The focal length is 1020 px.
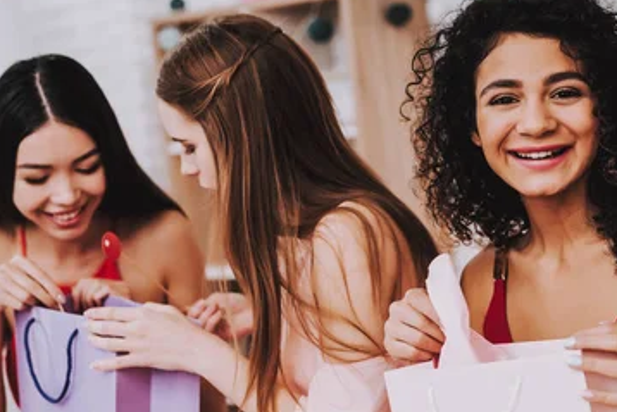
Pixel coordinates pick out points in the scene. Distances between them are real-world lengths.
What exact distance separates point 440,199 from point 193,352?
1.29 ft

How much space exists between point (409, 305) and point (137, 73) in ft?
10.3

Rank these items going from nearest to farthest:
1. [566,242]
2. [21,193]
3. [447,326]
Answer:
[447,326], [566,242], [21,193]

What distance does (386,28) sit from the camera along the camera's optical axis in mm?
3213

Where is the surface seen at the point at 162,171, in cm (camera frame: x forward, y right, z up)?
(413, -58, 14)

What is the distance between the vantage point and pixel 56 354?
145 cm

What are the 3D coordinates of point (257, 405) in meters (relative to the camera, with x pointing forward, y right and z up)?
(1.31, -0.06, -0.26)

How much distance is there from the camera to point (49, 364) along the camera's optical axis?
147 centimetres

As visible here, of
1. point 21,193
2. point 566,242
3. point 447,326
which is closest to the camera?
point 447,326

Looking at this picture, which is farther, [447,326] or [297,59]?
[297,59]

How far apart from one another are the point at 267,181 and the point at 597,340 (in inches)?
23.0

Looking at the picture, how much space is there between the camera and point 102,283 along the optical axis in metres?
1.58

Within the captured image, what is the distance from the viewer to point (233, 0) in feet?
13.1

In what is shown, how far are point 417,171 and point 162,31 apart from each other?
241 centimetres

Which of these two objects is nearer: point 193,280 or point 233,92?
point 233,92

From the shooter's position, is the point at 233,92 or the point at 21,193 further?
the point at 21,193

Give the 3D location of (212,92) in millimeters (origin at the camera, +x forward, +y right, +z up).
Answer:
(1392, -128, 153)

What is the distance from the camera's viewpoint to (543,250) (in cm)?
132

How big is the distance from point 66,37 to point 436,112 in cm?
322

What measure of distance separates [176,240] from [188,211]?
1.88 m

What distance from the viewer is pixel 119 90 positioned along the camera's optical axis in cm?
417

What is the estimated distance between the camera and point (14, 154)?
1655 mm

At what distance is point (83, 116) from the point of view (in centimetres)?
166
